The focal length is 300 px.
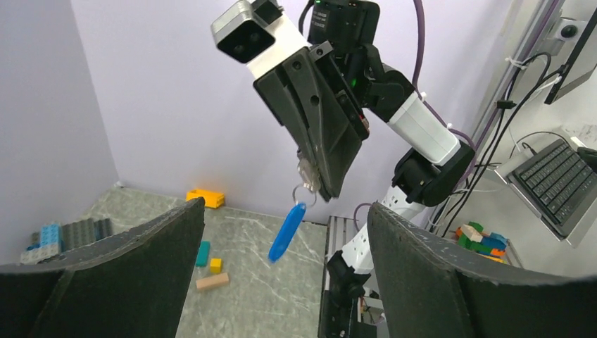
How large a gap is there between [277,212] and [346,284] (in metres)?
0.416

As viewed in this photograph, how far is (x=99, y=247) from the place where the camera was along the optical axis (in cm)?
8.6

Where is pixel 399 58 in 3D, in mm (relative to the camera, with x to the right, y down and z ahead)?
(238, -264, 708)

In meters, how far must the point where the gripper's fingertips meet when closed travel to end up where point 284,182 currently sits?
0.776

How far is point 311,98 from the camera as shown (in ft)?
0.833

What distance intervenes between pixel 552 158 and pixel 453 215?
27.4 cm

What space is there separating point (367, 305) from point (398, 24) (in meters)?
0.658

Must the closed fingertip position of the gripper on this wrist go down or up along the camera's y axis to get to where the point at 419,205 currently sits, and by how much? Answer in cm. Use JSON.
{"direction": "down", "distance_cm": 4.6}

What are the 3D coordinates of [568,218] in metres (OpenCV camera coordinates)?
(0.525, 0.093, 0.583)

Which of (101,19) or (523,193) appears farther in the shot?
(101,19)

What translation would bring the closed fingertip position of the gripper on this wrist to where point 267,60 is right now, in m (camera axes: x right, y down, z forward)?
(-0.021, -0.117, 0.123)

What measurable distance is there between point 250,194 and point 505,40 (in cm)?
77.2

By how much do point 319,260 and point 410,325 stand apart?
762 mm

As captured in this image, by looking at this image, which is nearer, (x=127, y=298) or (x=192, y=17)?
(x=127, y=298)

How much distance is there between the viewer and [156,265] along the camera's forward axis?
0.323 ft

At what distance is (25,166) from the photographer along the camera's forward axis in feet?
2.204

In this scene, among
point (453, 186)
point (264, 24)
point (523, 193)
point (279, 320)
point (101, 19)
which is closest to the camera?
point (264, 24)

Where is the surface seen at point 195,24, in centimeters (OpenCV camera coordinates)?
(-23.9, -34.1, 70.6)

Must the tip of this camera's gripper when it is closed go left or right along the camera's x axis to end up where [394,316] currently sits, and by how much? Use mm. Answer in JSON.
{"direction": "right", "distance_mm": 40}

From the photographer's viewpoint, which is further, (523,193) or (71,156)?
(71,156)

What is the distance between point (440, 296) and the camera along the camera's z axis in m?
0.073

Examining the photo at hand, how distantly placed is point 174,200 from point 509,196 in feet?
3.652

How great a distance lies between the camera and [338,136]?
0.879 ft

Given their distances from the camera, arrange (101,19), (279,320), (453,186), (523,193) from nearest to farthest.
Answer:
(453,186), (523,193), (279,320), (101,19)

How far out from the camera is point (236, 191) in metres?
0.969

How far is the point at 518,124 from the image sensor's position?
0.845 m

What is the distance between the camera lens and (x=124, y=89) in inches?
32.37
